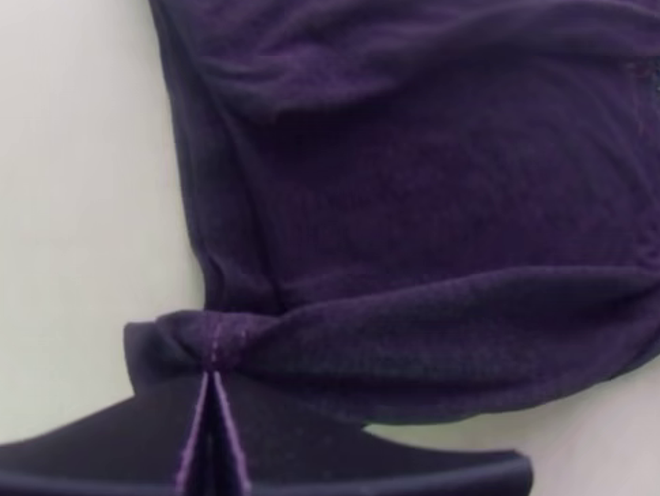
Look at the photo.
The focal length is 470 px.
The point at [317, 38] is at a depth of 8 inches.
The camera's distance to the point at [138, 282] comes out to 7 inches.
From the viewpoint of this photo, the point at [53, 286] is 6 inches away.
The camera is separated from the point at [63, 323] by 6 inches.
Checking the point at [61, 199] against the point at [287, 2], the one with less depth is the point at [61, 199].
From the lens, the point at [402, 117] is about 9 inches away.
The distance separating the point at [287, 2] and the point at [138, 282] is roughly 6 inches.
